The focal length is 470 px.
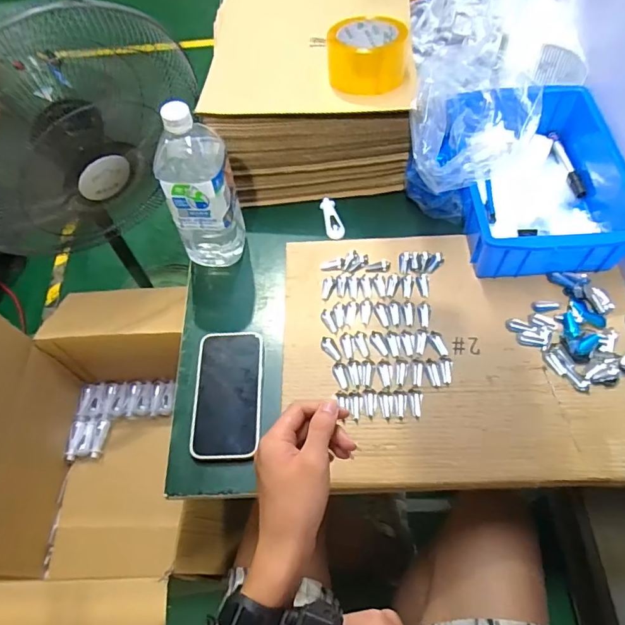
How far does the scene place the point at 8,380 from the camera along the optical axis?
759 millimetres

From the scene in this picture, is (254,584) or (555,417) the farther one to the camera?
(555,417)

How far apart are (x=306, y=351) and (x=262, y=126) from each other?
317 millimetres

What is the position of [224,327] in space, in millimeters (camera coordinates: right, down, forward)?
(-120, 22, 642)

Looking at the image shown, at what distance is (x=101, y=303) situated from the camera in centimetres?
89.6

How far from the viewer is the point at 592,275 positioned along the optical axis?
0.650 metres

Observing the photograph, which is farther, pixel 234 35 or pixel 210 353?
pixel 234 35

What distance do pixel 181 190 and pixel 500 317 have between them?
1.404 ft

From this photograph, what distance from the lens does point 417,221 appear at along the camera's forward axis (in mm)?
725

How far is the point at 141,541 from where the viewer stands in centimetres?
90.4

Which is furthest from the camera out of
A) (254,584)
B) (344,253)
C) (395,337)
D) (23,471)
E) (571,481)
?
(23,471)

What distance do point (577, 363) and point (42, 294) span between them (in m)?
1.545

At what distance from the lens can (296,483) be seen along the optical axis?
0.361 m

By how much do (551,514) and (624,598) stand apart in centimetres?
33.9

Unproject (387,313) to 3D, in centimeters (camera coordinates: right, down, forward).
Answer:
(9.8, 0.3, 62.2)

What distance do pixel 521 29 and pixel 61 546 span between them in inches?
46.98

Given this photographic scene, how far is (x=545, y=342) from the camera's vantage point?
0.588m

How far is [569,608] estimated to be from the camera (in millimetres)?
1032

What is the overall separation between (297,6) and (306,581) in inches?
33.20

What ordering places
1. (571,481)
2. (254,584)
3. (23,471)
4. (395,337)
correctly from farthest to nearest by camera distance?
1. (23,471)
2. (395,337)
3. (571,481)
4. (254,584)

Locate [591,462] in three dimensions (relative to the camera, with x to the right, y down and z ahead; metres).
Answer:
(0.312, 0.168, 0.513)

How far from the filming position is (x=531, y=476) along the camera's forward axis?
19.74 inches
